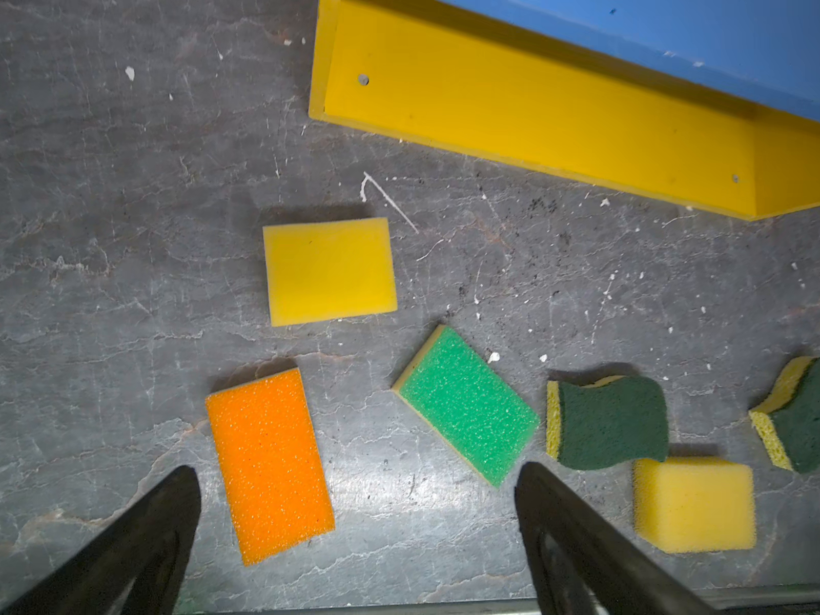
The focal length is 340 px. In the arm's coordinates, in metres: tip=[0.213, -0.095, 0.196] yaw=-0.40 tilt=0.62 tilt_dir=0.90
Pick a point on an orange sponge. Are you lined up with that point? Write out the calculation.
Orange sponge: at (259, 413)
Going straight down, the gripper lands at: (310, 391)
Gap right in the image: about -0.039 m
Gap up in the image: about -0.011 m
Image right, in the arm's axes = (cos(yaw), sin(yaw)) = (cos(-0.40), sin(-0.40)) = (0.921, -0.389)
Image up, in the arm's axes = (-sin(yaw), cos(yaw)) = (0.389, 0.921)
Move = gap right * image right + gap up * image up = -0.039 * (0.921, -0.389) + (-0.011) * (0.389, 0.921) = (-0.040, 0.005) m
Goal = tip + move = (0.213, -0.095) + (-0.040, 0.005) = (0.173, -0.090) m
Length of the move = sqrt((-0.040)^2 + 0.005^2) = 0.040 m
Lined up (within 0.02 m)? 0.040 >= 0.02, so no
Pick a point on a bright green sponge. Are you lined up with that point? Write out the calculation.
Bright green sponge: at (450, 387)
Going straight down, the gripper lands at: (310, 391)
Gap right in the image: about 0.113 m
Gap up in the image: about 0.003 m
Image right, in the arm's axes = (cos(yaw), sin(yaw)) = (cos(-0.40), sin(-0.40)) = (0.921, -0.389)
Image up, in the arm's axes = (-sin(yaw), cos(yaw)) = (0.389, 0.921)
Move = gap right * image right + gap up * image up = 0.113 * (0.921, -0.389) + 0.003 * (0.389, 0.921) = (0.105, -0.041) m
Goal = tip + move = (0.213, -0.095) + (0.105, -0.041) = (0.318, -0.136) m
Length of the move = sqrt(0.105^2 + (-0.041)^2) = 0.113 m
Lined up (within 0.02 m)? 0.113 >= 0.02, so no
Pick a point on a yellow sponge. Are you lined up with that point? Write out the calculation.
Yellow sponge: at (693, 494)
Going straight down, the gripper lands at: (310, 391)
Gap right in the image: about 0.350 m
Gap up in the image: about -0.093 m
Image right, in the arm's axes = (cos(yaw), sin(yaw)) = (cos(-0.40), sin(-0.40)) = (0.921, -0.389)
Image up, in the arm's axes = (-sin(yaw), cos(yaw)) = (0.389, 0.921)
Move = gap right * image right + gap up * image up = 0.350 * (0.921, -0.389) + (-0.093) * (0.389, 0.921) = (0.286, -0.222) m
Goal = tip + move = (0.213, -0.095) + (0.286, -0.222) = (0.499, -0.317) m
Length of the move = sqrt(0.286^2 + (-0.222)^2) = 0.362 m
Lined up (within 0.02 m)? 0.362 >= 0.02, so no
